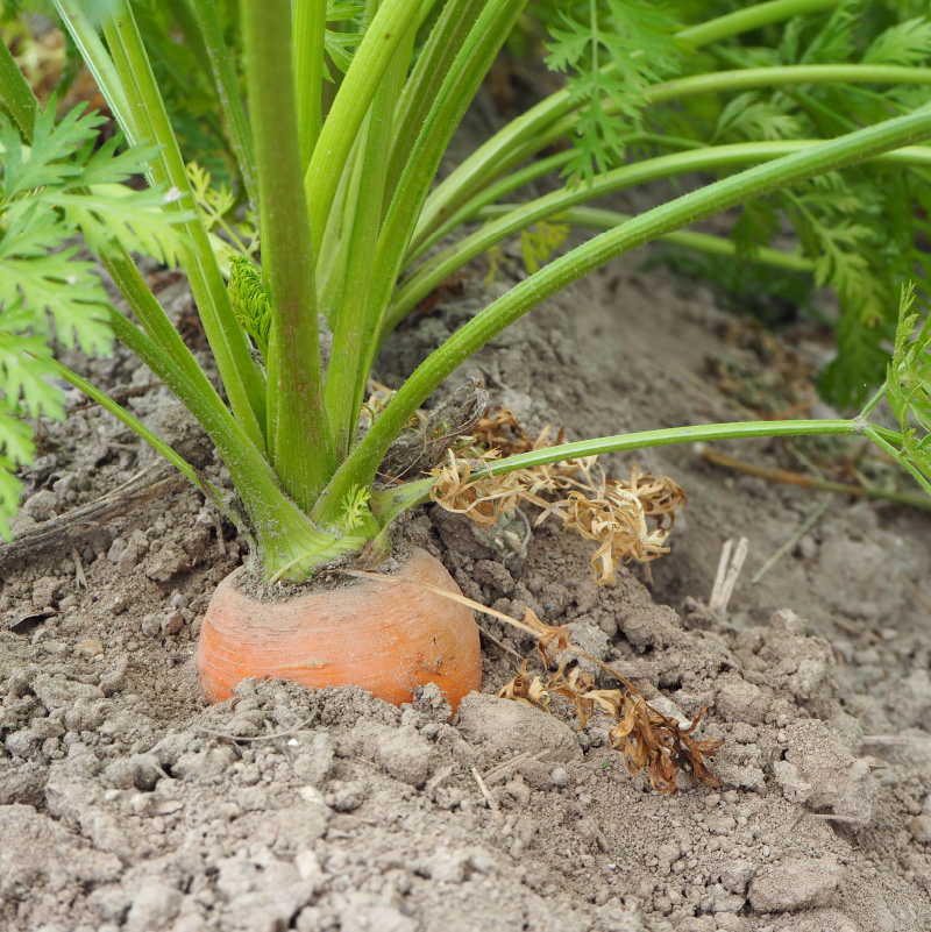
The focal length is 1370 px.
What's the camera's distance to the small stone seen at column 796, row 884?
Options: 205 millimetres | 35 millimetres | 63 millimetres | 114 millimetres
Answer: 205 millimetres
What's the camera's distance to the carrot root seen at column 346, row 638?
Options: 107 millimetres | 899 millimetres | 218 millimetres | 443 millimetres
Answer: 218 millimetres
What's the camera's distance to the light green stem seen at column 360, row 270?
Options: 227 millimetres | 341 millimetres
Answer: 227 millimetres
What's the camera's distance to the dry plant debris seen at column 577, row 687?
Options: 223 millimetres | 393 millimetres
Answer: 223 millimetres
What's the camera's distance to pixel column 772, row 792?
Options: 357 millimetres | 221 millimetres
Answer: 221 millimetres
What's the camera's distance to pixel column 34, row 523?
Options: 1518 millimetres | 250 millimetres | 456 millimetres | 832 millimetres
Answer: 250 millimetres
